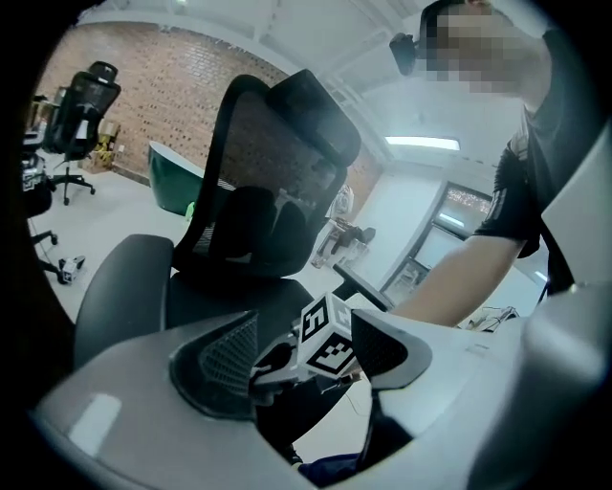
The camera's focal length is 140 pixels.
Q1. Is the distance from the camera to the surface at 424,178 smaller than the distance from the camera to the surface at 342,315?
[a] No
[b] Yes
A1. a

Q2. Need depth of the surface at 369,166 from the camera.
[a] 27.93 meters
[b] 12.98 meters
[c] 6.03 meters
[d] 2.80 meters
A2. d

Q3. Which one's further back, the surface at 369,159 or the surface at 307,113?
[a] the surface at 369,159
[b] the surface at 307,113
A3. a

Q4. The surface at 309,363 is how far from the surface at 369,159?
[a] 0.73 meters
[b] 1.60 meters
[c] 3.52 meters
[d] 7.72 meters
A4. c

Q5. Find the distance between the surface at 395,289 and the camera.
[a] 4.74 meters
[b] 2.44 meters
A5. b

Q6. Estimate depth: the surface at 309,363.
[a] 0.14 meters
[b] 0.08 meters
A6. a

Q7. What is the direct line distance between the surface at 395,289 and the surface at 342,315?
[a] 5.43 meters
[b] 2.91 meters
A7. b

